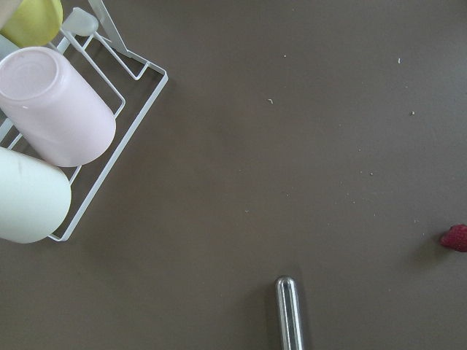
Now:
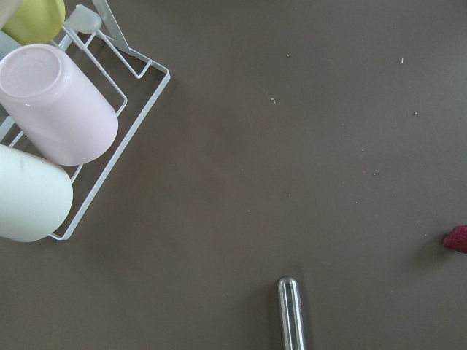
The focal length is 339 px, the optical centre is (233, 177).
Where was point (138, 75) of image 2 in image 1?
[136, 76]
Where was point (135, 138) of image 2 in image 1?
[133, 140]
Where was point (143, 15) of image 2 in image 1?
[141, 17]
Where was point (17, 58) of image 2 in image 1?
[14, 61]
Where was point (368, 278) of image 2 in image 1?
[366, 278]
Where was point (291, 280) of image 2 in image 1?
[289, 280]
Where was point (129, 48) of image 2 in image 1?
[127, 50]
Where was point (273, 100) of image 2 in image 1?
[270, 100]
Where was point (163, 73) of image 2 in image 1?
[161, 74]
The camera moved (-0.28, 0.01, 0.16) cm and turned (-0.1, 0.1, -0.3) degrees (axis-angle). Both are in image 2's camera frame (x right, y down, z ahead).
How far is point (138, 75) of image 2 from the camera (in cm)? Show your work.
Same point in image 1: (136, 76)
Lens distortion: small
Corrected for the turn = (136, 76) rotated by (0.1, -0.1, 0.3) degrees = (136, 75)
Disparity in x = 136 − 138 = -2 px, too small to triangulate
Estimated depth ≈ 40.0 cm
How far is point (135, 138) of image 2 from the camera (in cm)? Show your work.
Same point in image 1: (133, 140)
Lens distortion: small
Corrected for the turn = (133, 140) rotated by (0.1, -0.1, 0.3) degrees = (133, 139)
Disparity in x = 133 − 135 = -2 px, too small to triangulate
Estimated depth ≈ 40.0 cm
